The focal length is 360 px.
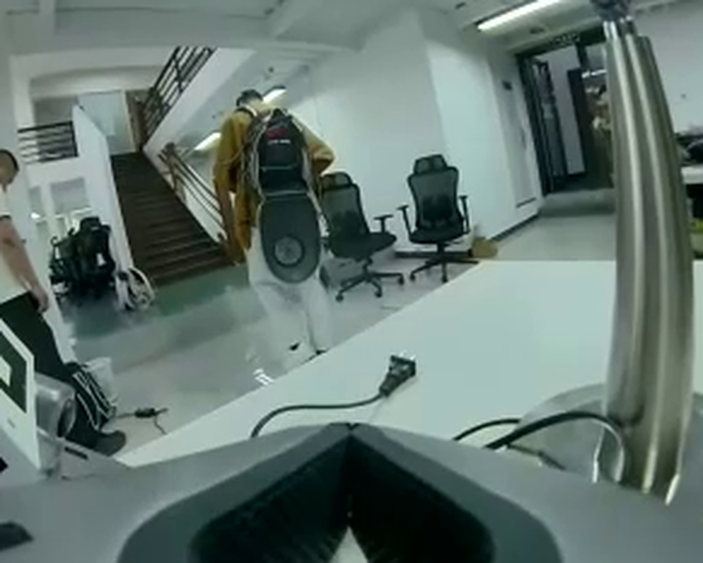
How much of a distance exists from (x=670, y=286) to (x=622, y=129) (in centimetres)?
6.7

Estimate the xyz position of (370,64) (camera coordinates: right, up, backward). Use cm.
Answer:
(20.9, 234.0, -352.0)

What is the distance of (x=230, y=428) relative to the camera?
13.03 inches

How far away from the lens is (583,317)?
378 millimetres

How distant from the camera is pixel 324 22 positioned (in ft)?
10.387

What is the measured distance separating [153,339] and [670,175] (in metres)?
3.394

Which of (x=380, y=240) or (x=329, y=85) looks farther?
(x=329, y=85)

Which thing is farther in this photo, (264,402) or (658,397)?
(264,402)

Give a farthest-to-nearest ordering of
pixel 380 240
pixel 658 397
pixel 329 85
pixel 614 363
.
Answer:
1. pixel 329 85
2. pixel 380 240
3. pixel 614 363
4. pixel 658 397

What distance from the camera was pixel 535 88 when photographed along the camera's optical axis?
405.6 centimetres

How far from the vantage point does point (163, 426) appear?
1739 mm

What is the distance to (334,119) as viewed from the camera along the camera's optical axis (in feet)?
13.123

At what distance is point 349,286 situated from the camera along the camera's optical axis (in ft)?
10.968

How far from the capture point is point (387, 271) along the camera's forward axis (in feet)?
11.674

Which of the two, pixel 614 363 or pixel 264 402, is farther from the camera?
pixel 264 402

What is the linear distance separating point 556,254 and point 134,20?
407.2 centimetres

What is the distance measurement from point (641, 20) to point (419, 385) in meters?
4.843

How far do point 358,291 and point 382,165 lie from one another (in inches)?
57.26

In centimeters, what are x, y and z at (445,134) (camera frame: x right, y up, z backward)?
(93.7, 145.0, -335.7)

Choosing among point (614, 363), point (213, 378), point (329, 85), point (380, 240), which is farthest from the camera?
point (329, 85)

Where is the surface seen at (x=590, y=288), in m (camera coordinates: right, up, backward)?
(0.326, -0.014, -0.446)

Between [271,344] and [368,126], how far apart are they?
2581mm

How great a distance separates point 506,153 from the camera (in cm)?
402.4
